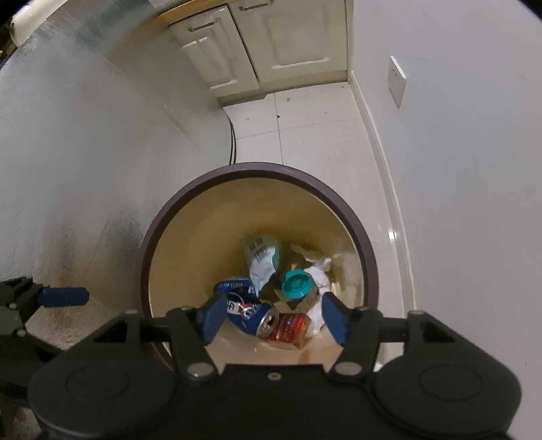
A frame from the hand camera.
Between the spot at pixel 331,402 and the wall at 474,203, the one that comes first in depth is the spot at pixel 331,402.
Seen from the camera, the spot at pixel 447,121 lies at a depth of 11.6 inches.
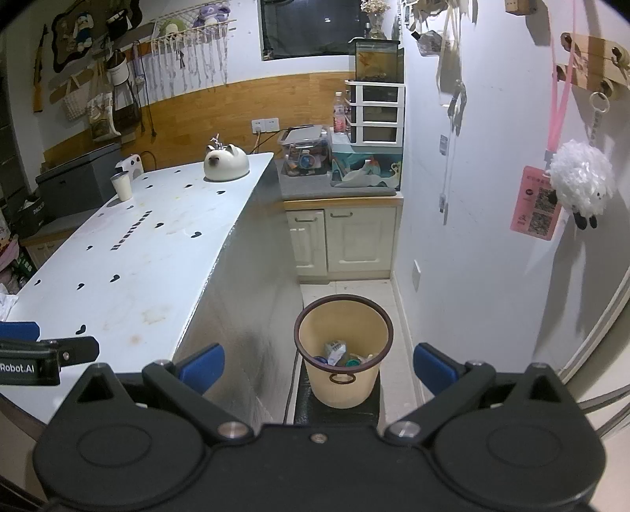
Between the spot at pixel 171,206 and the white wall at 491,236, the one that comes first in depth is the white wall at 491,236.
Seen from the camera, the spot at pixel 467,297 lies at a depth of 25.8 inches.
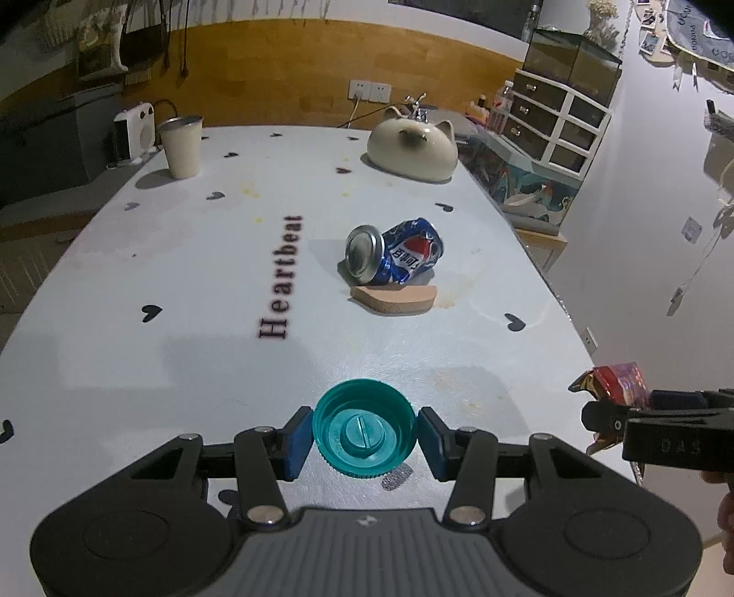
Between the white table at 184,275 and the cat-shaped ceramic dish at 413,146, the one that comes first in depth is the white table.
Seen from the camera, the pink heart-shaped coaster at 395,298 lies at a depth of 13.2 inches.
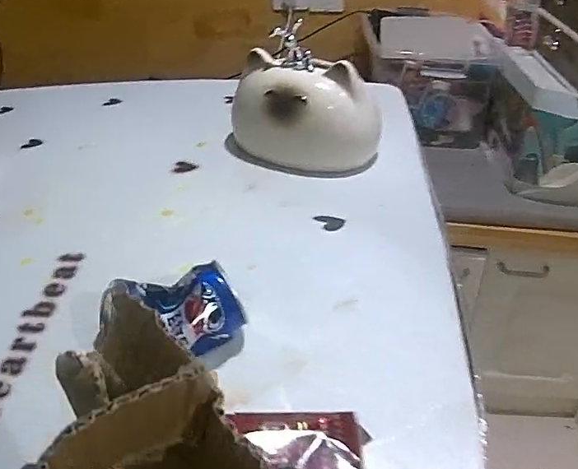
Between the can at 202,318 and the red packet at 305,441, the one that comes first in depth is the red packet.
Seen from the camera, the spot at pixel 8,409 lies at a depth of 15.3 inches.
